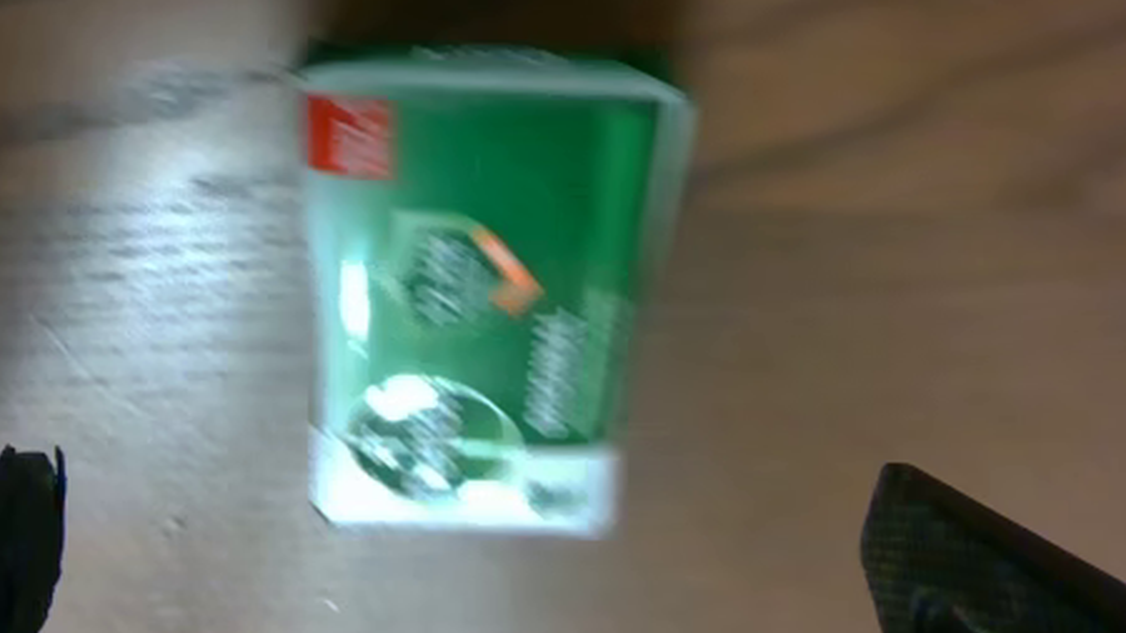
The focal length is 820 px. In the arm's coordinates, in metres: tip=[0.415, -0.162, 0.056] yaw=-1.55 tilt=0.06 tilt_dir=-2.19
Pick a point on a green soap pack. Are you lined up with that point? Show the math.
Green soap pack: at (499, 153)
Where the gripper would land: (449, 347)
Error right in the image ~ 0.007 m
Error up in the image ~ 0.032 m
Image right, in the arm's axes = (cos(yaw), sin(yaw)) = (cos(-1.55), sin(-1.55)) = (0.021, -1.000)
Image up, in the arm's axes = (-sin(yaw), cos(yaw)) = (1.000, 0.021)
Move = error right * image right + error up * image up = 0.007 * (0.021, -1.000) + 0.032 * (1.000, 0.021) = (0.032, -0.006) m
Goal = tip + move = (0.415, -0.162) + (0.032, -0.006) = (0.447, -0.168) m
Length of the move = sqrt(0.032**2 + (-0.006)**2) = 0.033 m
Lined up (within 0.02 m)? 0.033 >= 0.02, so no
